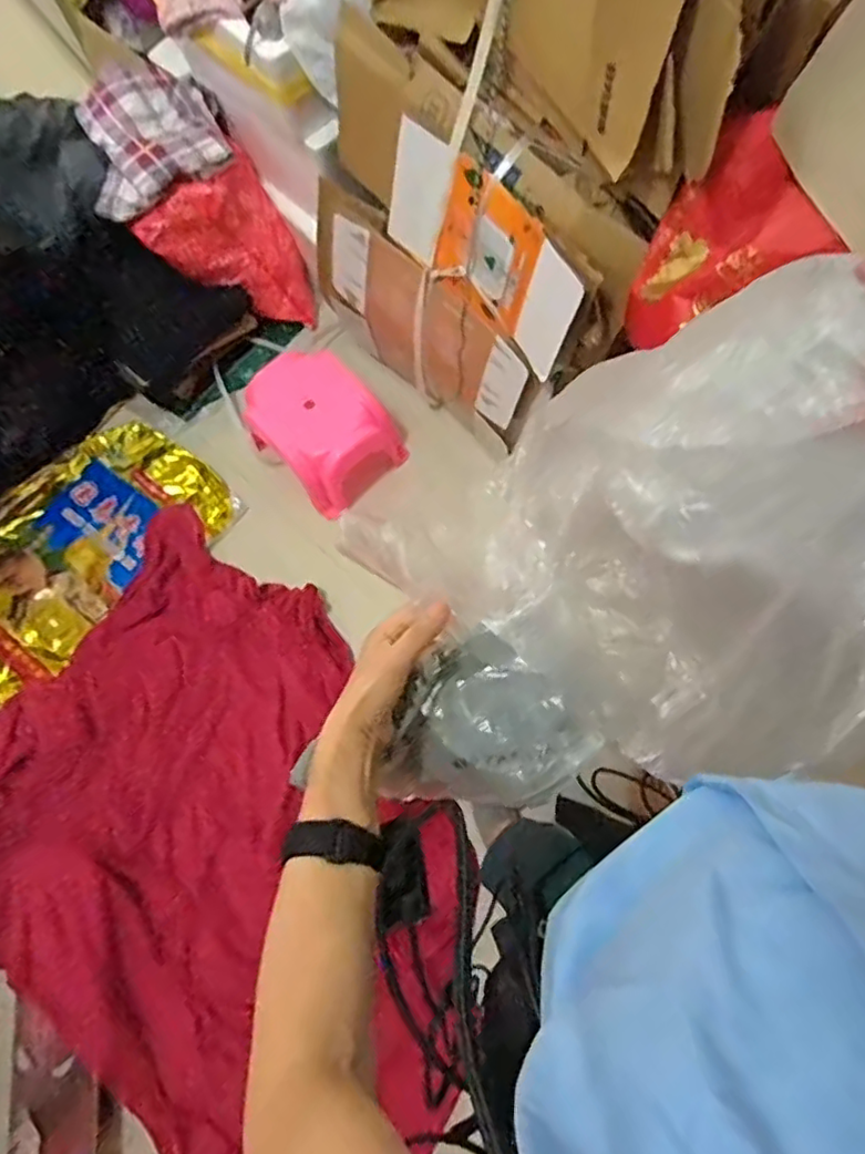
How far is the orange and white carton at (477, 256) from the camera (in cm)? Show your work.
Edges: (396, 156), (571, 327)
True size ≈ 38.9 cm
Size in pixels = √((571 − 396)² + (327 − 156)²) = 245 px
Focal length ≈ 650 px
Depth = focal length × true size ÷ size in pixels = 650 × 38.9 ÷ 245 = 103.2 cm
